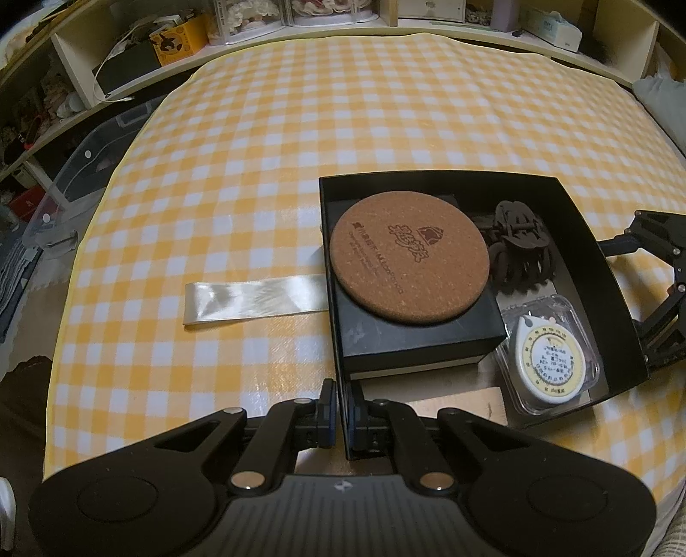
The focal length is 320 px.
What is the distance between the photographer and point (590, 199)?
27.2 cm

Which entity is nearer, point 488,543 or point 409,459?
point 488,543

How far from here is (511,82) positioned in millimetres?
363

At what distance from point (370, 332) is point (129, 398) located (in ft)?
0.63

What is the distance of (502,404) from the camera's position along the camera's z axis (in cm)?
15.1

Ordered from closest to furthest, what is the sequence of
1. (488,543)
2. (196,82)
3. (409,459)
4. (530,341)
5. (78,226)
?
(488,543)
(409,459)
(530,341)
(78,226)
(196,82)

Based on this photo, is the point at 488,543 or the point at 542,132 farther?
the point at 542,132

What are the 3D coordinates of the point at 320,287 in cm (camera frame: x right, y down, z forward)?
(-1.4, -1.9, 23.8)

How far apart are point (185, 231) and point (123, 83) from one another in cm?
62.4

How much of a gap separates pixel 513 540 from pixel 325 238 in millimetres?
173

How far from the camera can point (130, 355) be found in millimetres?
219

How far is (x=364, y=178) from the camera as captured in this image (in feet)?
0.66

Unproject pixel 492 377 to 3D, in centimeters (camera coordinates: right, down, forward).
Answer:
(10.5, 4.5, 20.0)

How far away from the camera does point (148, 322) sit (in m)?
0.23

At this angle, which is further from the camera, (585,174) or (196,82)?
(196,82)

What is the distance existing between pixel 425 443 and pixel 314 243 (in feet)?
0.67

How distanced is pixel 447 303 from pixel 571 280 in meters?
0.14

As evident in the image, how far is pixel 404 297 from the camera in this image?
0.17 metres

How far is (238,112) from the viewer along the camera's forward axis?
1.112 ft

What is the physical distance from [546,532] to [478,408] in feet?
0.39

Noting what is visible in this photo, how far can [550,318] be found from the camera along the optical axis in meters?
0.17

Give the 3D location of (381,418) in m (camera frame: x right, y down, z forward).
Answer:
(0.014, 0.036, 0.105)

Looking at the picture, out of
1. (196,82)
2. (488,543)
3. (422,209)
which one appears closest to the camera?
(488,543)
